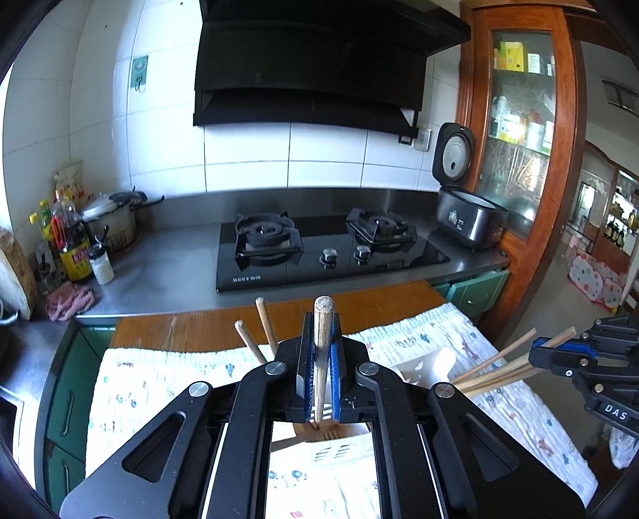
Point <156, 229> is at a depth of 32.2 inches.
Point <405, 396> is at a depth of 2.5 inches.
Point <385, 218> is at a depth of 36.8 inches.
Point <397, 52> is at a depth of 27.2 inches.
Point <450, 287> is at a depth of 29.5 inches.
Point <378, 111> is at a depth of 33.7 inches.
